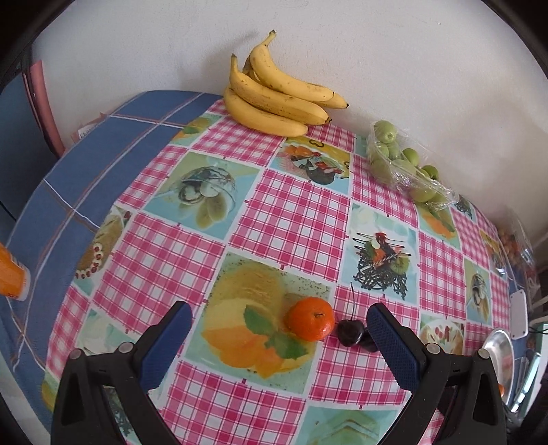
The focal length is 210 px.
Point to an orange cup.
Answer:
(12, 277)

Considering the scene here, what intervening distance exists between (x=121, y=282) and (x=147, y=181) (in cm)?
14.0

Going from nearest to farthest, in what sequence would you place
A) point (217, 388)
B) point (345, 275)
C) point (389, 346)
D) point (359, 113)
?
point (389, 346)
point (217, 388)
point (345, 275)
point (359, 113)

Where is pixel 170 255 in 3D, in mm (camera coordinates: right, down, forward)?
(-112, 15, 199)

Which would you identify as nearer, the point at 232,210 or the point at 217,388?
the point at 217,388

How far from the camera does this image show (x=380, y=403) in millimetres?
154

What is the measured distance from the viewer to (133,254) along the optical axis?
0.19m

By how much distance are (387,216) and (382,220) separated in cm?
1.4

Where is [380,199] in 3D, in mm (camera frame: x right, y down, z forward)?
(153, -63, 283)

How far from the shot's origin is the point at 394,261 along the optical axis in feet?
0.79

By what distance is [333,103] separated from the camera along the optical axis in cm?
31.2

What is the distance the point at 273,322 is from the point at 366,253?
138mm

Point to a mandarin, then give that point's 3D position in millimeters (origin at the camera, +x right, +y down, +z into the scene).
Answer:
[311, 318], at (27, 63, 162)

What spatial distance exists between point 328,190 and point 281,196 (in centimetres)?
6.8

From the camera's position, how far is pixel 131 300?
0.17 meters

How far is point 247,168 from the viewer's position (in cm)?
26.9

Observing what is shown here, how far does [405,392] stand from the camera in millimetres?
161

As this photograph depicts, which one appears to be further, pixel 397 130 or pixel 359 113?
pixel 359 113

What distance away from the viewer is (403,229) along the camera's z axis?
10.47 inches
